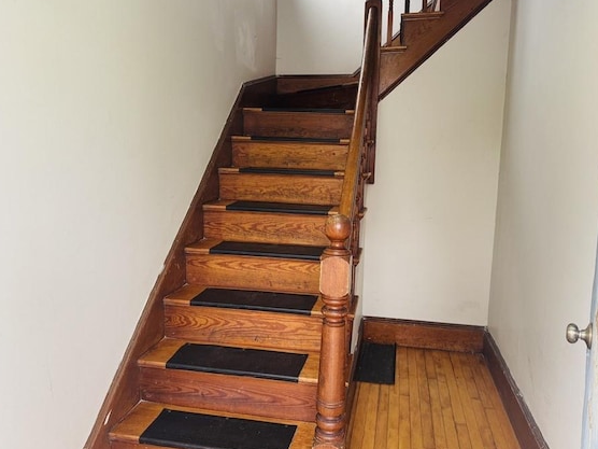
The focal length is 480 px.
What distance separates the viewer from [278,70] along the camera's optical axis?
4.22 metres

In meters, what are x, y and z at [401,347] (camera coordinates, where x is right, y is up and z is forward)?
(0.70, -0.84, 3.29)

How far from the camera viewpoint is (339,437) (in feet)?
5.81

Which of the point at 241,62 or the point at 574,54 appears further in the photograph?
the point at 241,62

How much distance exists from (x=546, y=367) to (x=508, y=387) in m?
0.63

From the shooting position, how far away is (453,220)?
124 inches

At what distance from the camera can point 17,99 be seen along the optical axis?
136cm

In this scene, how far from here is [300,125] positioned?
131 inches

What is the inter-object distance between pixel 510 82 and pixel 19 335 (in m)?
2.74

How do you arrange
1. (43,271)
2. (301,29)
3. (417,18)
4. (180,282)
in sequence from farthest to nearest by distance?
(301,29) > (417,18) > (180,282) > (43,271)

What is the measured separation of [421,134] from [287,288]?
1401mm

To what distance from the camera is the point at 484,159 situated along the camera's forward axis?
120 inches

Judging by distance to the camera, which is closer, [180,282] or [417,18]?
[180,282]

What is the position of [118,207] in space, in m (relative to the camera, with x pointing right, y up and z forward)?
(-0.71, 0.07, 1.91)

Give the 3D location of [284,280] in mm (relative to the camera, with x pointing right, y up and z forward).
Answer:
(-74, -287, 2478)

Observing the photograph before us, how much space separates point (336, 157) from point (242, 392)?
1585 mm

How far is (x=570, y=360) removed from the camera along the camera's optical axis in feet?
5.35

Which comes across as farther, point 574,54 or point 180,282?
point 180,282

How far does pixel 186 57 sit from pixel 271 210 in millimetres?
917

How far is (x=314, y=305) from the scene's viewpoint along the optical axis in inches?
90.4

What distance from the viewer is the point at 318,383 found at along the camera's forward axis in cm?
182

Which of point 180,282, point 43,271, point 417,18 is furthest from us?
point 417,18

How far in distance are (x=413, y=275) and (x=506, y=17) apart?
5.67 ft
